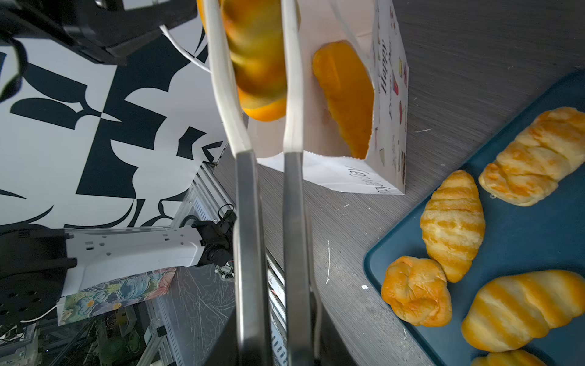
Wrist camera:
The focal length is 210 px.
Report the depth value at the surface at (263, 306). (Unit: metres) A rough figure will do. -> The z-distance from the camera to the surface at (263, 306) is 0.06 m.
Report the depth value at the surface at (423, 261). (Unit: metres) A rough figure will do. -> The z-distance from the camera to the surface at (423, 261) is 0.29 m.
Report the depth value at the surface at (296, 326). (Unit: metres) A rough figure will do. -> The z-distance from the camera to the surface at (296, 326) is 0.06 m.
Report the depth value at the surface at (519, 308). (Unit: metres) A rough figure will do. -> The z-distance from the camera to the surface at (519, 308) is 0.23 m.
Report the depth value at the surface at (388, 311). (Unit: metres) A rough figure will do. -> The z-distance from the camera to the surface at (388, 311) is 0.34 m.
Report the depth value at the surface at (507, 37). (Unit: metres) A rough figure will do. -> The z-distance from the camera to the surface at (507, 37) is 0.29 m.
